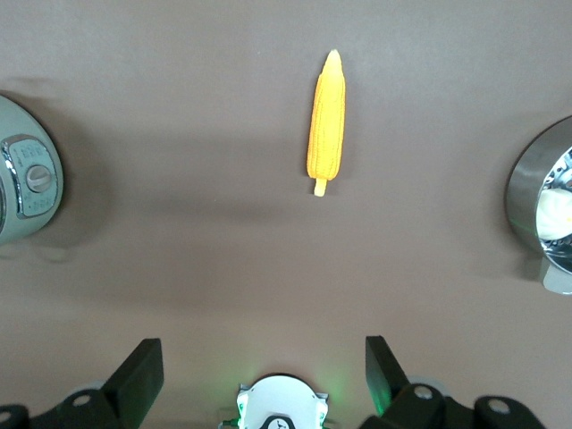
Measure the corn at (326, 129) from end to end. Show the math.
Real span ~ 21.2 cm
Endpoints: (320, 196), (334, 50)
Span in the image = sqrt((334 - 320)**2 + (196 - 50)**2) = 147 px
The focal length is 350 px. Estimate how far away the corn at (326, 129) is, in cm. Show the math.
Distance = focal length * real span / span in the image = 350 * 21.2 / 147 = 50.5 cm
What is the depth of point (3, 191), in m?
0.463
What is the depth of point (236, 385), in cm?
71.8
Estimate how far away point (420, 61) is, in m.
0.488
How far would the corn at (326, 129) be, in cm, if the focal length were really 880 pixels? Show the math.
Distance = focal length * real span / span in the image = 880 * 21.2 / 147 = 126.9 cm
